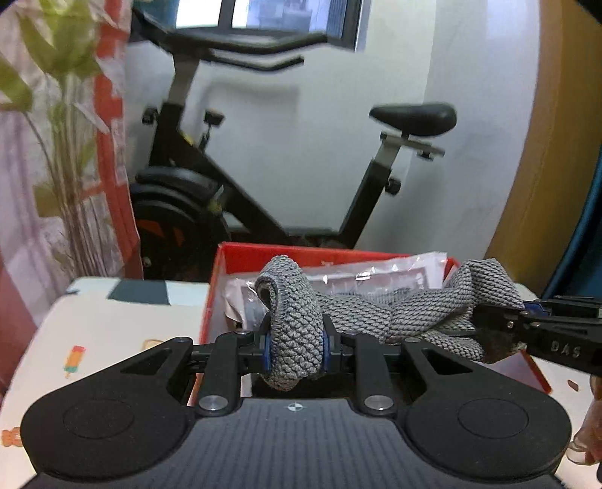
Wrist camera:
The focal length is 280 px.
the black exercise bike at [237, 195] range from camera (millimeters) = 737
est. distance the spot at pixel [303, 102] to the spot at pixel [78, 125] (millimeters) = 731
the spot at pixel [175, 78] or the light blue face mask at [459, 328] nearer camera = Can't see any light blue face mask.
